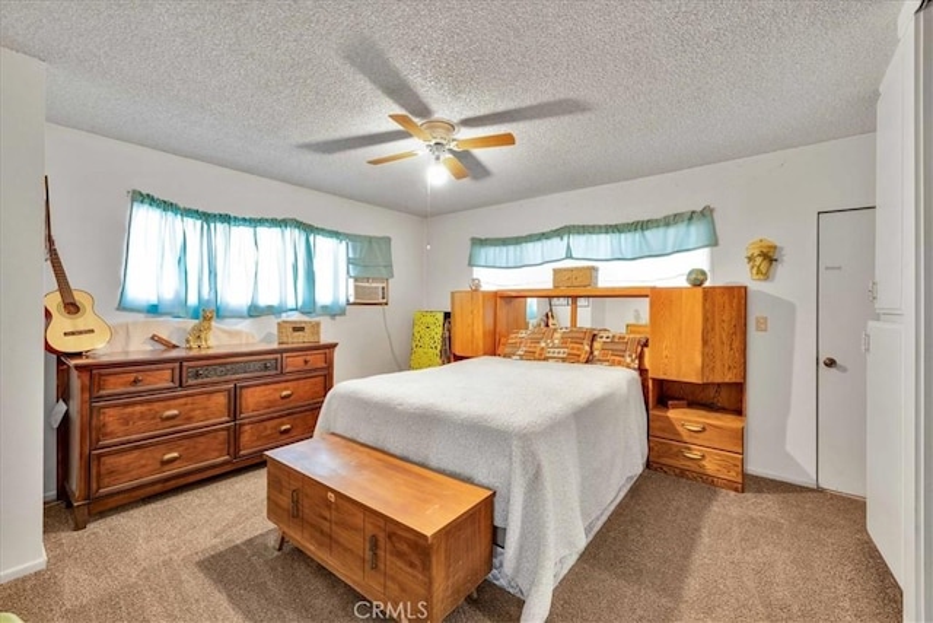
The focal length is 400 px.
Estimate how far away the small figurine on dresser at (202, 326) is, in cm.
323.8
